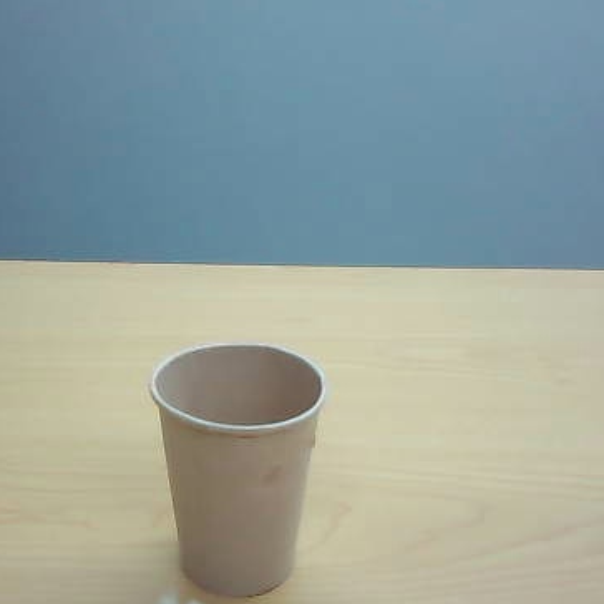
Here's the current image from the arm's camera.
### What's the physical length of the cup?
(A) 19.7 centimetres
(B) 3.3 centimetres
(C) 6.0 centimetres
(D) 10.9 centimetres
D

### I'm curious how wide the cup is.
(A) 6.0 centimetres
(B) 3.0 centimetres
A

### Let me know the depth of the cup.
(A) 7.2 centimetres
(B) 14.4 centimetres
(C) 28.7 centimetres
C

